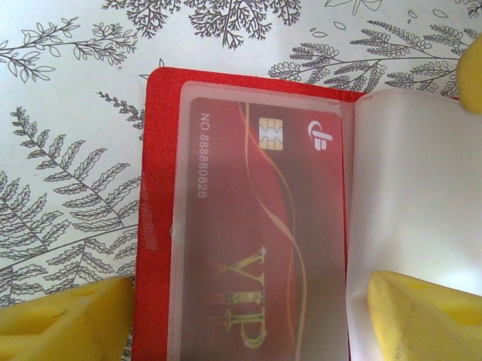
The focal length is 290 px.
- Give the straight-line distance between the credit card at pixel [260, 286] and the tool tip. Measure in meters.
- 0.004m
